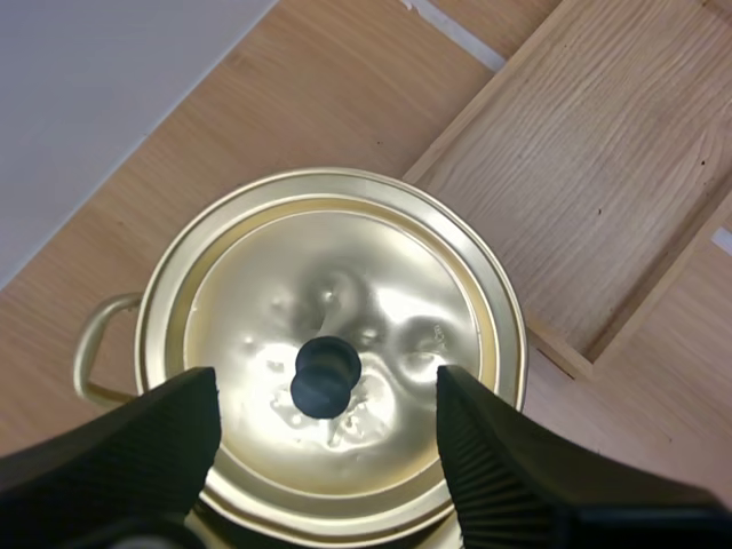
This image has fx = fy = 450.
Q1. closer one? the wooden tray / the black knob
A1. the black knob

